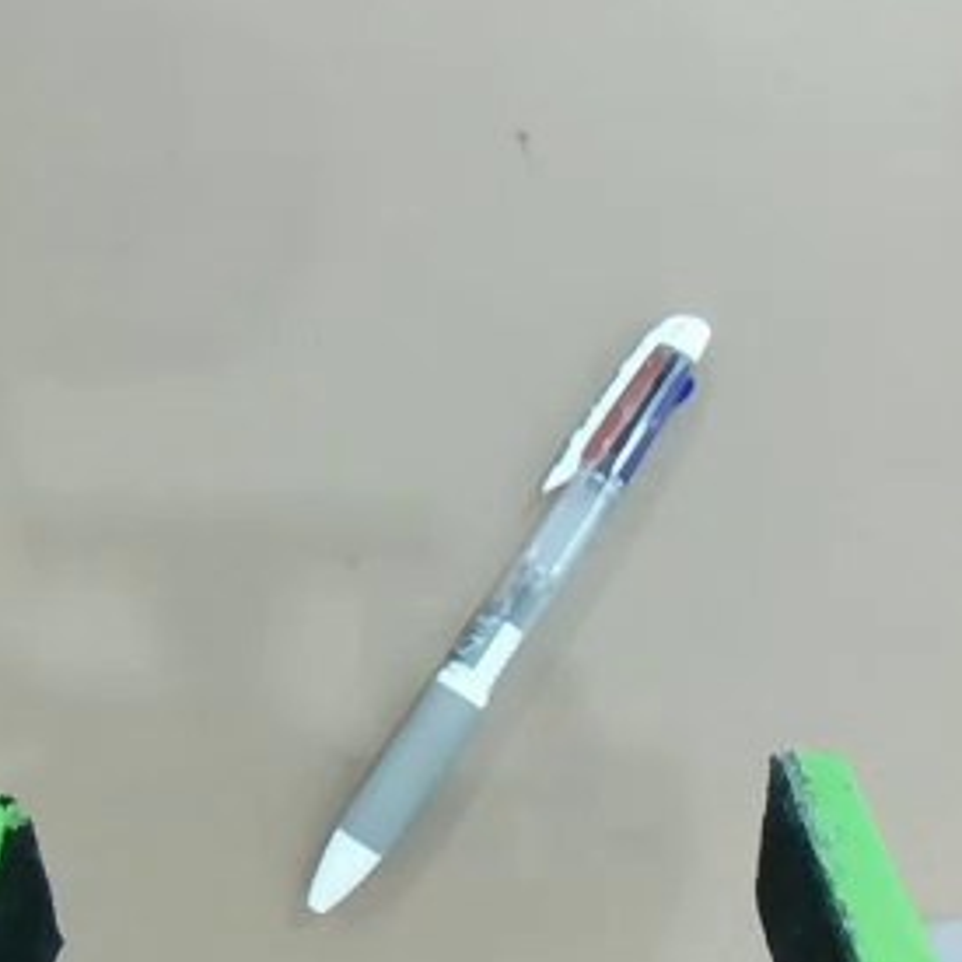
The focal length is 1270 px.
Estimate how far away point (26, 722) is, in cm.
23.7
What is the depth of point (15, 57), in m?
0.248
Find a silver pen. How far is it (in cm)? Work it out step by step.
Location: (610, 442)
Opposite edges: (313, 911), (691, 318)
Apparent size = √((691 − 313)² + (911 − 318)²) = 703 px
Actual size ≈ 14.1 cm
Distance = focal length × actual size ÷ apparent size = 1270 × 14.1 ÷ 703 = 25.5 cm
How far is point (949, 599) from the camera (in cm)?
26.5
